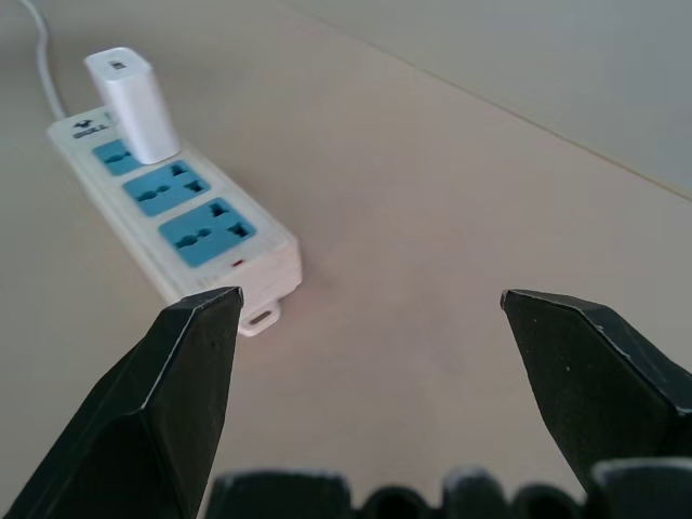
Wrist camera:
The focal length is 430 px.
Give me the direct distance from the surface at column 117, row 100 to the surface at column 308, row 319.
[A] 14.0 centimeters
[B] 4.0 centimeters
[C] 7.5 centimeters
[A]
Estimate the distance that separates the surface at column 425, row 264 and the surface at column 131, row 70.
[A] 11.1 centimeters
[B] 17.8 centimeters
[B]
The surface at column 414, row 389 is how far from the camera?
[A] 32.4 centimeters
[B] 18.0 centimeters
[C] 10.0 centimeters
[B]
I want to know how far the surface at column 131, row 70 is from the camera.
[A] 20.3 centimeters
[B] 14.2 centimeters
[C] 10.0 centimeters
[D] 7.0 centimeters
[A]
